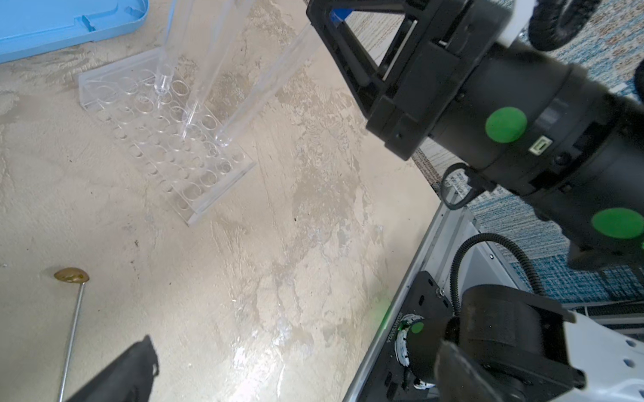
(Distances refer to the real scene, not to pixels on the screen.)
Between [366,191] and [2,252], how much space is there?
1.191 feet

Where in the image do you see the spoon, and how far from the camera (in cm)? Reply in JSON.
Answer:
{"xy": [71, 338], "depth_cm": 17.7}

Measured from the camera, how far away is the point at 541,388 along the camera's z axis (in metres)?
0.233

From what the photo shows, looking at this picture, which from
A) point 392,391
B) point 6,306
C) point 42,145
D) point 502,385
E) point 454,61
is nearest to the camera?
point 454,61

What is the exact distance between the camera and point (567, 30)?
138 mm

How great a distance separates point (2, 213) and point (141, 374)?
0.188 meters

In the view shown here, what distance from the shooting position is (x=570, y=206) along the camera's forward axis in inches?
5.59

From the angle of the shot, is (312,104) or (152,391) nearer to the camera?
(152,391)

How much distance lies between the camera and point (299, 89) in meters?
0.398

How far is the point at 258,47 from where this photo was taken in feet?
1.234

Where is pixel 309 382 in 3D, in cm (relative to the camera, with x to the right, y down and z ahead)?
(-1.3, 15.7, 27.1)

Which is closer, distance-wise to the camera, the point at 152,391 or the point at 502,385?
the point at 152,391

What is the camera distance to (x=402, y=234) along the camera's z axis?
429mm

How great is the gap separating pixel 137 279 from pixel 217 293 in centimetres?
6.3

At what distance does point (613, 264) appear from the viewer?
14.9 cm

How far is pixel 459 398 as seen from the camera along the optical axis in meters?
0.087

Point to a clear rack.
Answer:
(167, 147)

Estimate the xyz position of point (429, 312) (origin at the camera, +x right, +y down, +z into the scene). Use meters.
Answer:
(0.137, 0.135, 0.394)

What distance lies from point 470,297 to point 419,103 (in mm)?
211
